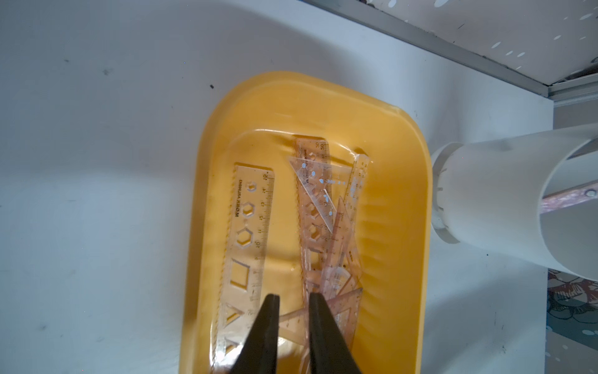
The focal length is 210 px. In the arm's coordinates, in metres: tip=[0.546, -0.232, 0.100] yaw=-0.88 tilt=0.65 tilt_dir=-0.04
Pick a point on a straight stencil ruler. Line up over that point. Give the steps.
Straight stencil ruler: at (249, 227)
Where the gripper would land: (250, 251)
Gap right in the image ≈ 0.000 m
Gap up in the image ≈ 0.018 m
Image right, in the arm's axes = (cos(yaw), sin(yaw)) = (cos(-0.88), sin(-0.88)) = (0.637, -0.771)
Image up, in the arm's axes = (-sin(yaw), cos(yaw)) = (0.771, 0.637)
Move = gap right · image right + gap up · image up = 0.000 · (0.637, -0.771) + 0.018 · (0.771, 0.637) = (0.014, 0.011) m
New position = tip + move = (0.546, -0.232) + (0.014, 0.011) = (0.560, -0.221) m
Length of the move = √(0.014² + 0.011²) = 0.018 m
Lined up before moving (within 0.02 m)? 0.018 < 0.02, so yes
